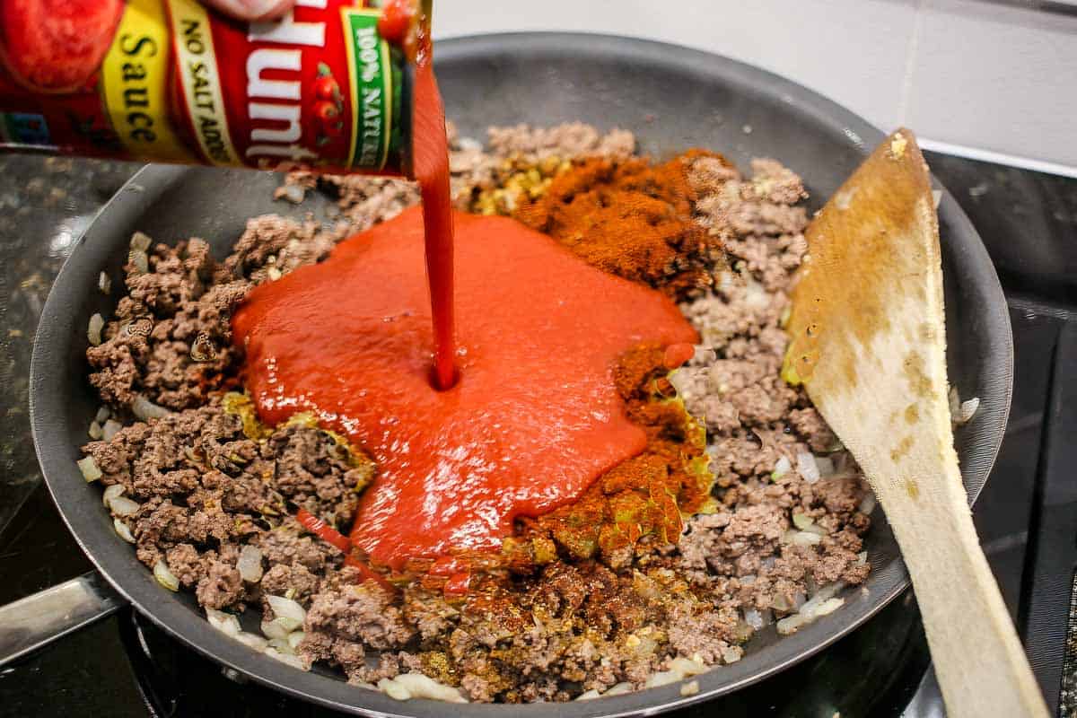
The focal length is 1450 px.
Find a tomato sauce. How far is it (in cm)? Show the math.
Pixel: (497, 393)
Opposite edges: (249, 357), (695, 341)
Apparent size = sqrt((695 - 249)^2 + (357 - 341)^2) = 446 px
Actual size: about 13.9 cm
Distance from the camera = focal length * actual size / apparent size = 1450 * 13.9 / 446 = 45.2 cm
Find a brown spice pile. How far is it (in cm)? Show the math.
Pixel: (629, 220)
Opposite edges: (523, 200), (720, 248)
Apparent size = sqrt((720 - 523)^2 + (248 - 200)^2) = 203 px
Actual size: about 6.9 cm
Distance from the camera = focal length * actual size / apparent size = 1450 * 6.9 / 203 = 49.3 cm
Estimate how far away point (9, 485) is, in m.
0.456
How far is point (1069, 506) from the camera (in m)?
0.444
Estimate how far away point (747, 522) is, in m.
0.424
